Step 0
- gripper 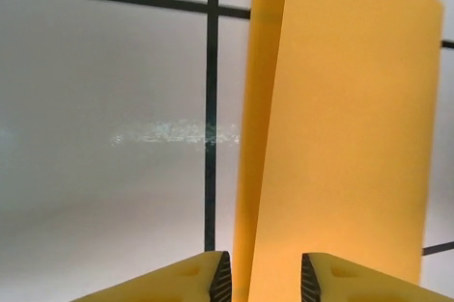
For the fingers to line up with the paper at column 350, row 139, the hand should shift 0.04 m right.
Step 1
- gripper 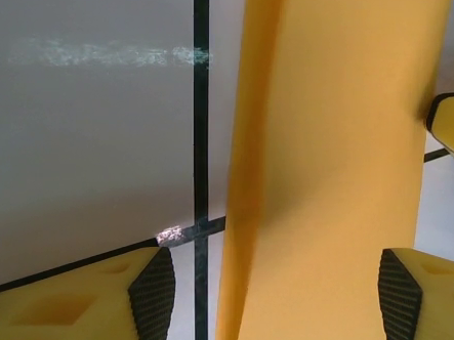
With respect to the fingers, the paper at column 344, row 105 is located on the right.
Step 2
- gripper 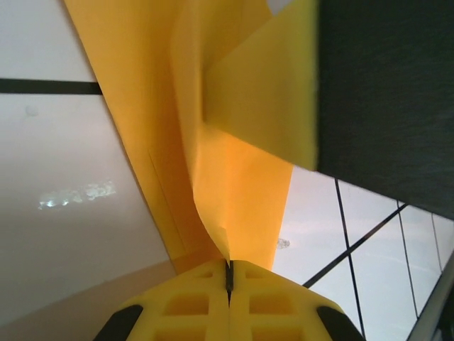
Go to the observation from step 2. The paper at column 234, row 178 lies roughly 0.04 m from the fingertips.
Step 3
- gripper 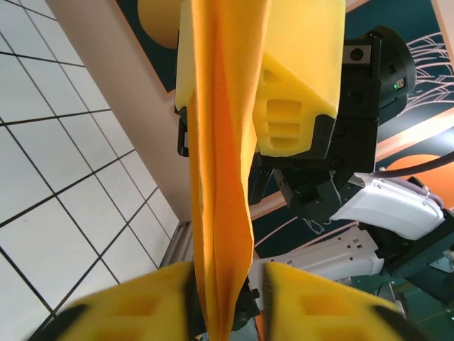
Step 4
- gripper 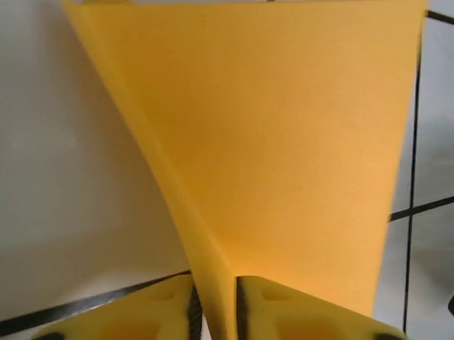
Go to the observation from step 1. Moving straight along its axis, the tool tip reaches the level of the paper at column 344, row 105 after 0.04 m.
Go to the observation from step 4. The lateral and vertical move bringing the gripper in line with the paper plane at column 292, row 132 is 0.02 m right and 0.03 m up.
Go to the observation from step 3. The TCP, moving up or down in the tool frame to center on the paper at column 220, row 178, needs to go 0.05 m up.
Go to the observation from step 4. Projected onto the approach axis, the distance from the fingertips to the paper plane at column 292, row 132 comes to 0.02 m.
